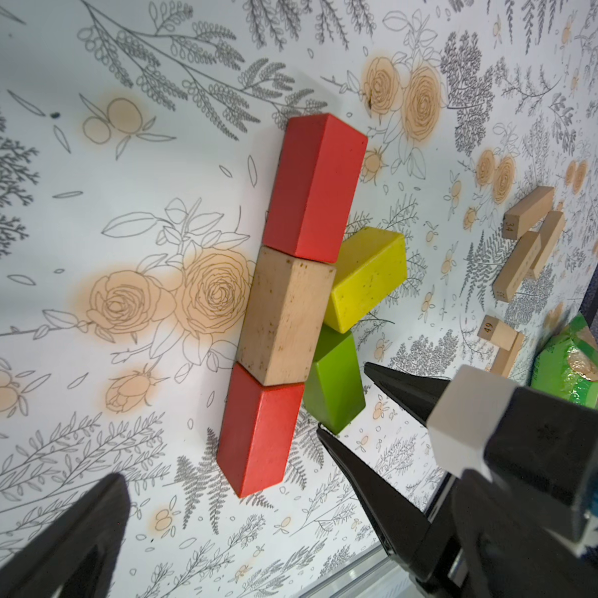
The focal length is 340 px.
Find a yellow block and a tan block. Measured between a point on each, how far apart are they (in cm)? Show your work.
Yellow block: pixel (373, 260), depth ~ 18.3 cm
Tan block: pixel (289, 293), depth ~ 15.3 cm
Difference across the image ~ 4.9 cm
Depth difference = 18.3 - 15.3 = 3.0 cm
Straight-line distance = sqrt(difference across the image**2 + depth difference**2) = sqrt(4.9**2 + 3.0**2) = 5.7 cm
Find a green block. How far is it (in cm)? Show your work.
Pixel: (333, 399)
Opposite edges: (327, 428), (348, 331)
Apparent span = sqrt((348 - 327)**2 + (428 - 331)**2) = 99 px
Real span ~ 6.1 cm
Distance = focal length * real span / apparent span = 340 * 6.1 / 99 = 20.9 cm
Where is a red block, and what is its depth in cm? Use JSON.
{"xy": [323, 148], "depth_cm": 14.3}
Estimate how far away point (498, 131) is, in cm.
27.8
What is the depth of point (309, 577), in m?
0.30
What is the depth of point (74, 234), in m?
0.12
